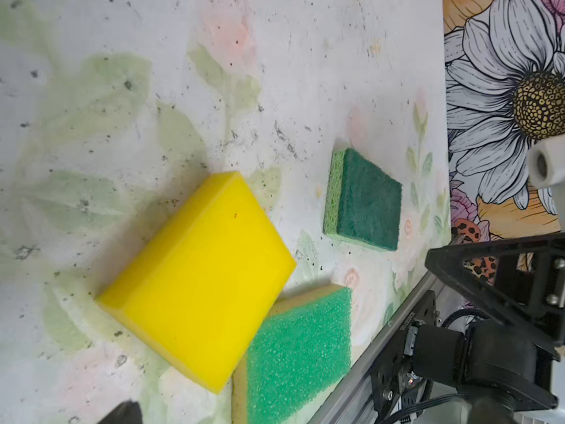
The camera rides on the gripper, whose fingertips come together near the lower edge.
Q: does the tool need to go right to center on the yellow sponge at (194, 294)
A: No
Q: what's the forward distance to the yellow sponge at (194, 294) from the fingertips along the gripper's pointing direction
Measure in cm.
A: 6.7 cm
